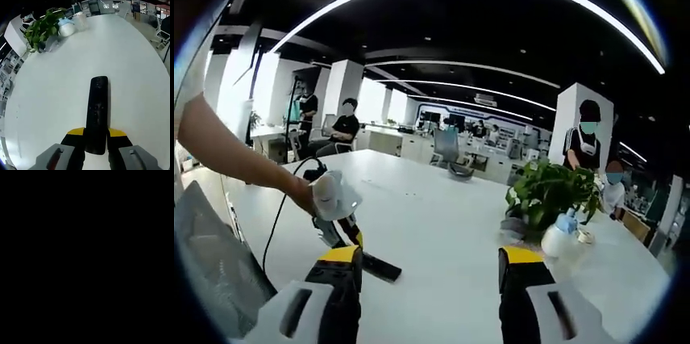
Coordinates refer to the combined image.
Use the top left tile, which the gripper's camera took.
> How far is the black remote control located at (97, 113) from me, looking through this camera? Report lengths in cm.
Approximately 11.2 centimetres.
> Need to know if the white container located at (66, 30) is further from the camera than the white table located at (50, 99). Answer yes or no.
Yes
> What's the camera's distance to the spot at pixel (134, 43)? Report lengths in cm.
20.0 centimetres from the camera.
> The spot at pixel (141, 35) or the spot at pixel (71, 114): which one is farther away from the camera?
The spot at pixel (141, 35) is further.
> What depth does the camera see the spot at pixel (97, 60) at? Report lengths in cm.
Estimated at 20.8 centimetres.
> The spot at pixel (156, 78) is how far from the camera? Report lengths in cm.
Roughly 12.0 centimetres from the viewpoint.
